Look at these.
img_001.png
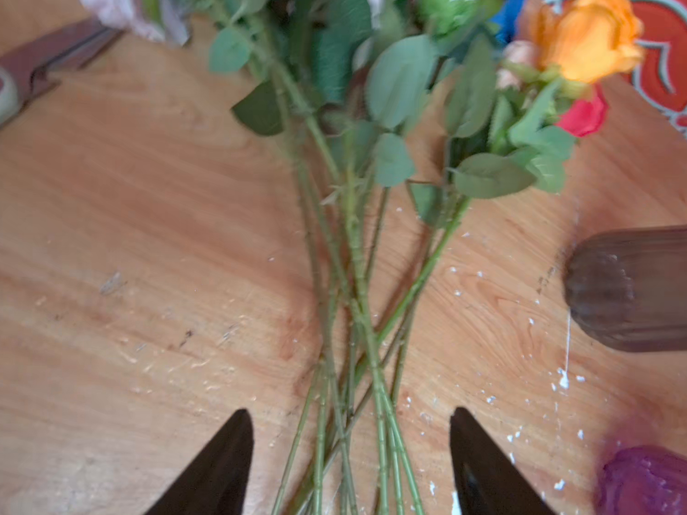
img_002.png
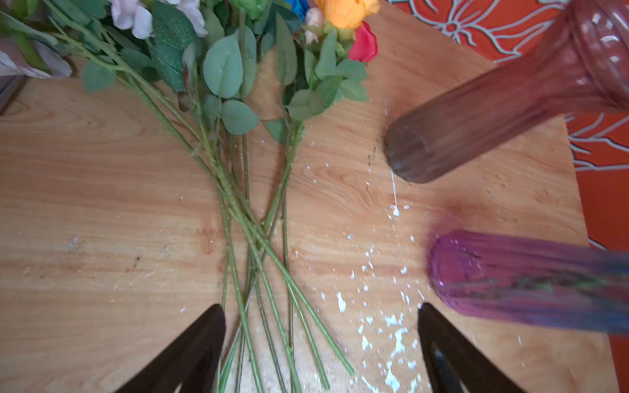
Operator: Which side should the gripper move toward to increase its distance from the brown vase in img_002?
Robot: left
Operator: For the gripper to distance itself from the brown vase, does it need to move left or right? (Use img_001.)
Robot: left
